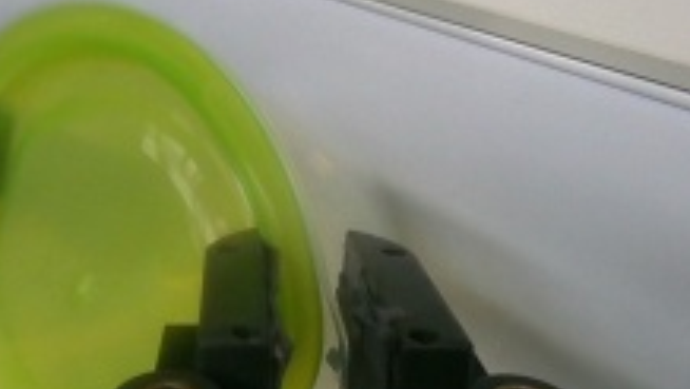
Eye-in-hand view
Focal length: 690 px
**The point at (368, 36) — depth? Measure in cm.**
The camera is 23.5 cm from the point at (368, 36).

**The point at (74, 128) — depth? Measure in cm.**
The camera is 13.8 cm from the point at (74, 128).

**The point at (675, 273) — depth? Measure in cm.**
The camera is 17.2 cm from the point at (675, 273).

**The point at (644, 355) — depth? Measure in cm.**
The camera is 16.3 cm from the point at (644, 355).

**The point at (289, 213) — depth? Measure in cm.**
The camera is 11.8 cm from the point at (289, 213).

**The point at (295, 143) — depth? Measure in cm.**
The camera is 21.7 cm from the point at (295, 143).

